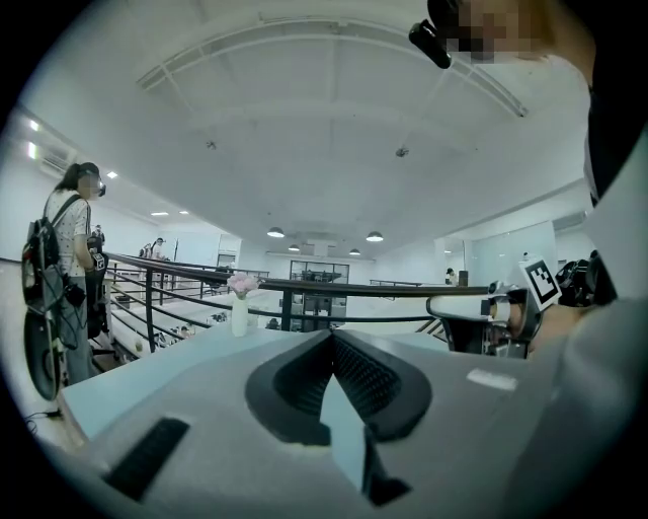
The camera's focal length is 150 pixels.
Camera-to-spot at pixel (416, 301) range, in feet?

8 feet or so.

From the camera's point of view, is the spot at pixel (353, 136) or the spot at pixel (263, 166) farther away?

The spot at pixel (263, 166) lies farther out.

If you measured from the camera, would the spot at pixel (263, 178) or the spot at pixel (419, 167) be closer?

The spot at pixel (419, 167) is nearer.

